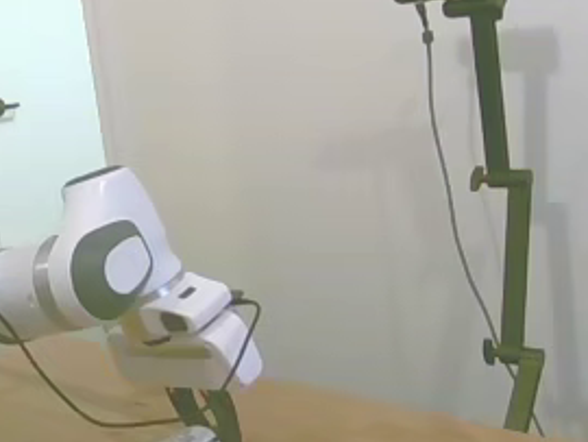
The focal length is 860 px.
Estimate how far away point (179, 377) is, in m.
0.922
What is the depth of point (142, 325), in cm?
87.7
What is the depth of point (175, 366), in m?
0.918
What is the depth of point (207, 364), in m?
0.877
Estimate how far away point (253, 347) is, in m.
0.867
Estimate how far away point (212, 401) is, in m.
0.918
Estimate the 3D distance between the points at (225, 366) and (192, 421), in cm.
13.2
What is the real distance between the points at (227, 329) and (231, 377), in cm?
5.0
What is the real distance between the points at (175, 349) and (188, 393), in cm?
7.7
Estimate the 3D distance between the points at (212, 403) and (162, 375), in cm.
6.4
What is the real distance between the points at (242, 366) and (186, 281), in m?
0.106
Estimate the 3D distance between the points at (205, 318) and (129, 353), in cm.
15.6
